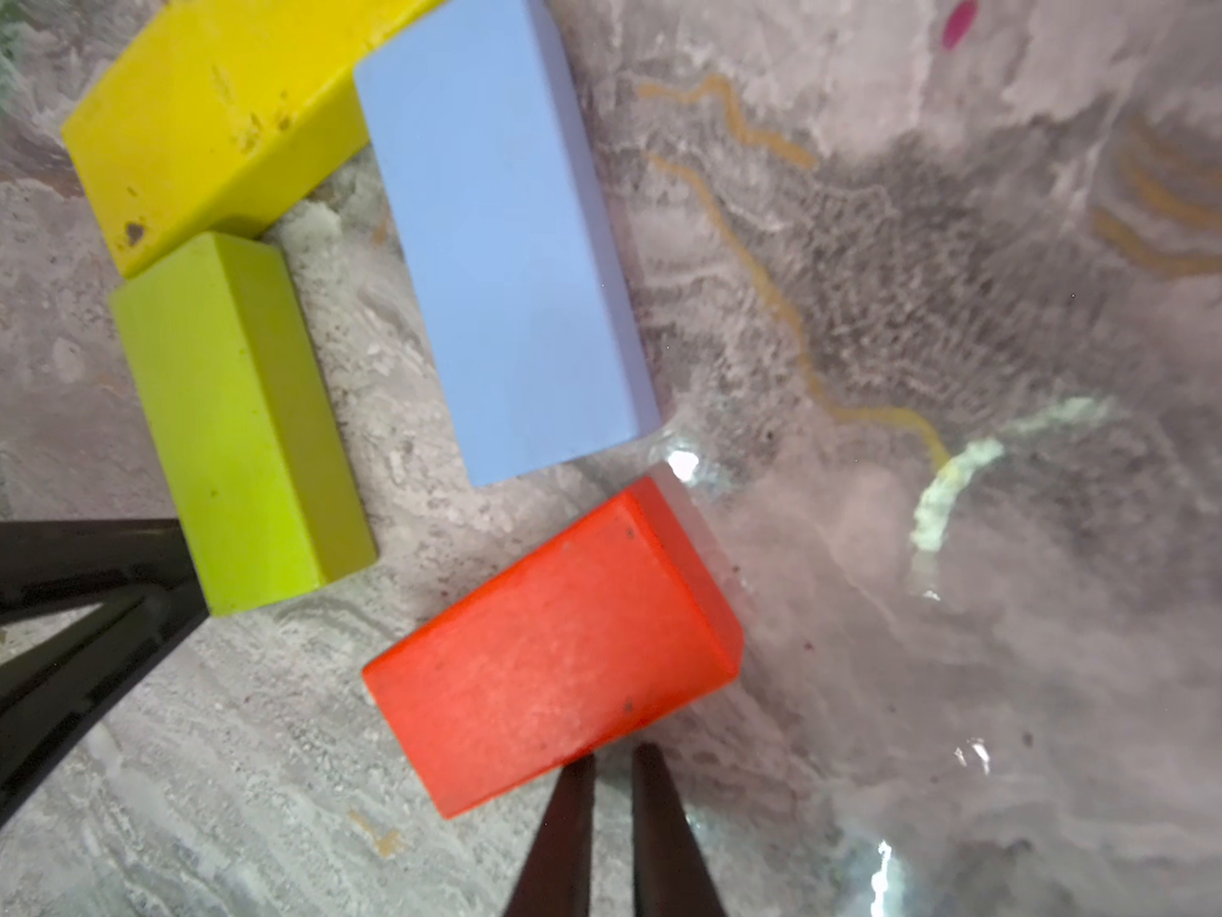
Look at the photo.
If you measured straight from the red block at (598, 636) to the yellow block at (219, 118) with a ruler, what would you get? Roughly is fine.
approx. 98 mm
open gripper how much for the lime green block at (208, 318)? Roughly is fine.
approx. 33 mm
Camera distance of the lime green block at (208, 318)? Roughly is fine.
approx. 94 mm
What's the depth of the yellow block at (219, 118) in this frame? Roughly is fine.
approx. 87 mm
